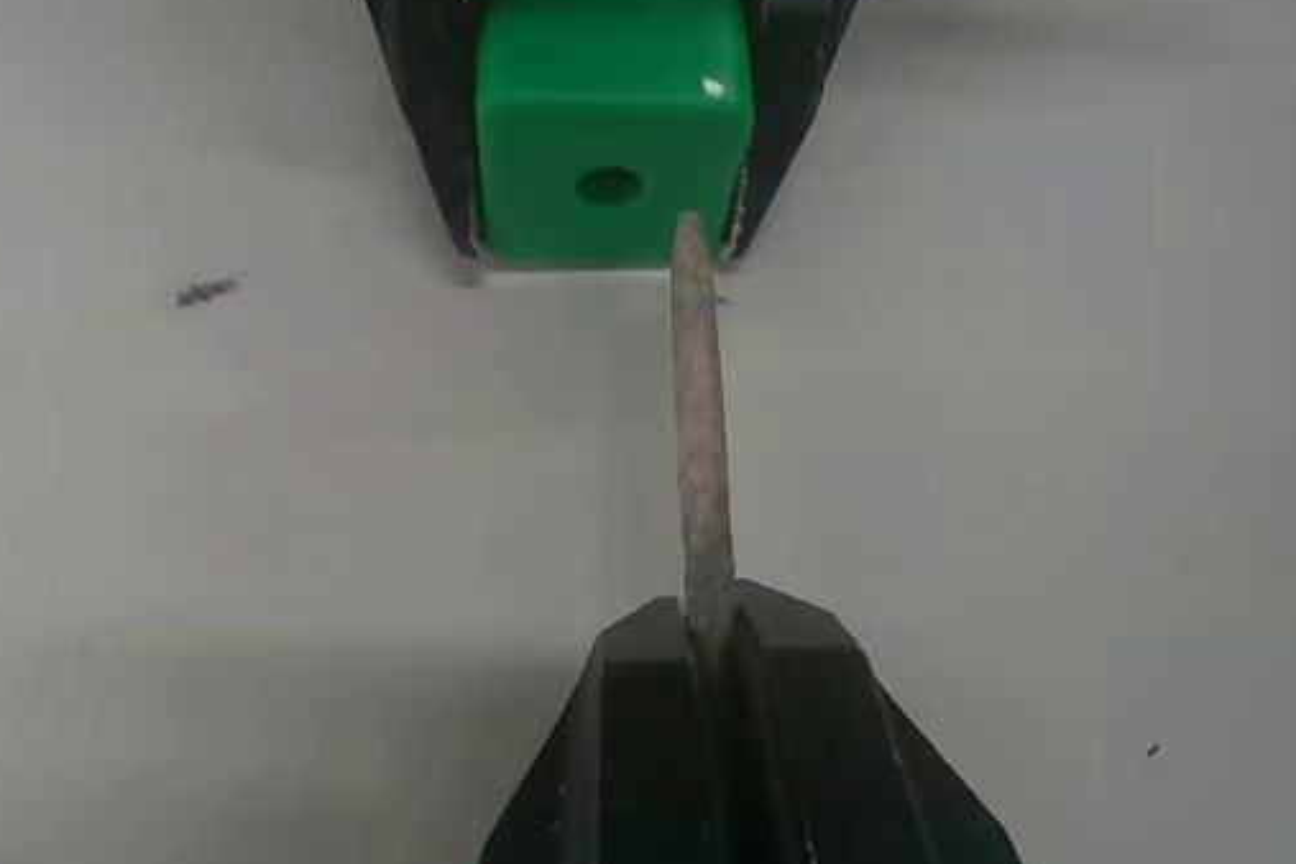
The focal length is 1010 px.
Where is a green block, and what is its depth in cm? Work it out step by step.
Pixel: (612, 106)
Endpoints: (479, 92), (750, 92)
Span in the image = 750 - 479 = 271 px
Actual span: about 2.7 cm
Distance from the camera = focal length * actual span / span in the image = 1010 * 2.7 / 271 = 10.1 cm
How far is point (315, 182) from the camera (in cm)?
12.6
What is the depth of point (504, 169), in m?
0.10
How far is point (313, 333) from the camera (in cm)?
12.0
